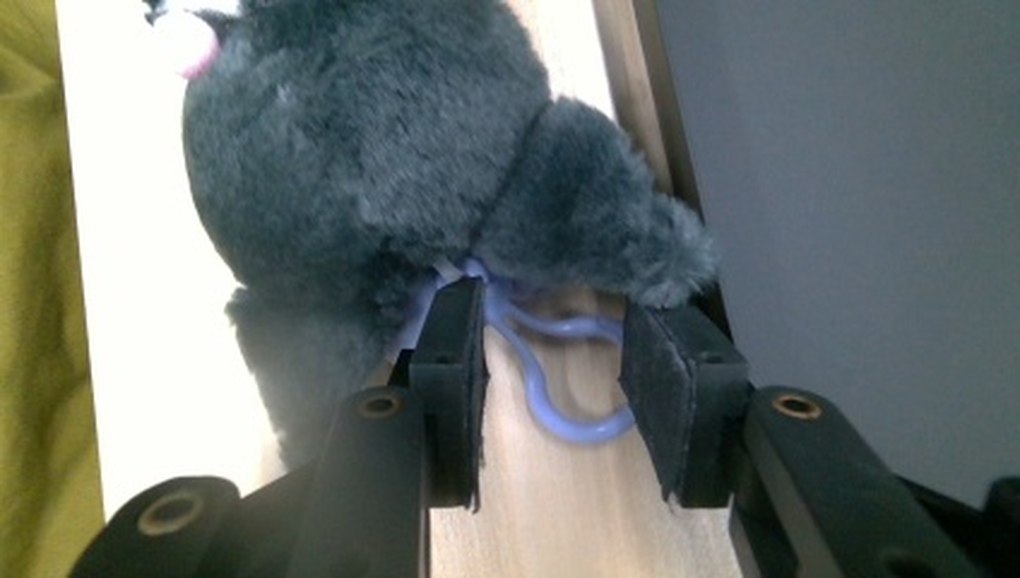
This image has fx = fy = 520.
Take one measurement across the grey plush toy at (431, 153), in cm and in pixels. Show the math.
True size ~ 7.2 cm
Endpoints: (212, 239), (568, 100)
Size in the image = sqrt((568 - 212)**2 + (239 - 100)**2) = 382 px
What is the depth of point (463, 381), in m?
0.073
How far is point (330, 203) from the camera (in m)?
0.088
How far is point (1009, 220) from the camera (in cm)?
10.1
